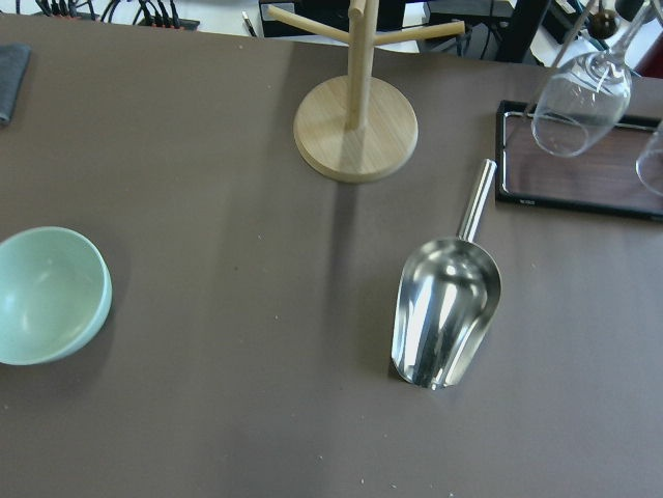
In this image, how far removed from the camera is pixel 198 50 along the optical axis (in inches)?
25.30

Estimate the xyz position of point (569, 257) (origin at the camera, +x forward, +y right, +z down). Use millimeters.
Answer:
(525, 259, 11)

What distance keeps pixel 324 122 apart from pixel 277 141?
0.205 ft

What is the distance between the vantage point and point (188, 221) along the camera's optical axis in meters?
0.544

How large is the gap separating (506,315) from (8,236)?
21.85 inches

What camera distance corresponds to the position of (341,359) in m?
0.483

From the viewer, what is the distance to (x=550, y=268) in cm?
52.1

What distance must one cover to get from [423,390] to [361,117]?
31.1cm

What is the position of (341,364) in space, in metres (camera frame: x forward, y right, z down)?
(0.481, 0.009, 0.118)

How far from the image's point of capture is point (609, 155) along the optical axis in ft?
1.880

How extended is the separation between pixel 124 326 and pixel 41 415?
0.110m

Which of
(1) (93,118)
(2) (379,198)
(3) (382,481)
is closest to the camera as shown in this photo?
(3) (382,481)

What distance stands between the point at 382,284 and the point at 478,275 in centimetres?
9.9

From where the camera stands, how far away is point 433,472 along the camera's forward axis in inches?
17.43

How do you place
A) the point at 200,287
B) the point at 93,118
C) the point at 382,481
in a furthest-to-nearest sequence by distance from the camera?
1. the point at 93,118
2. the point at 200,287
3. the point at 382,481

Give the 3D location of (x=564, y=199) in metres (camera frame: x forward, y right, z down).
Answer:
(0.544, 0.262, -0.054)

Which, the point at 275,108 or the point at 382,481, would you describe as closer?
the point at 382,481

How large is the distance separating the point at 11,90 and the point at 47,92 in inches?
1.61

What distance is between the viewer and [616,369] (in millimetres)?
478

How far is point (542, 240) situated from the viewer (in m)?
0.534

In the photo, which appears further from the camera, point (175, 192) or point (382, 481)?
point (175, 192)

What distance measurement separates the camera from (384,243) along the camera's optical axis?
533 millimetres
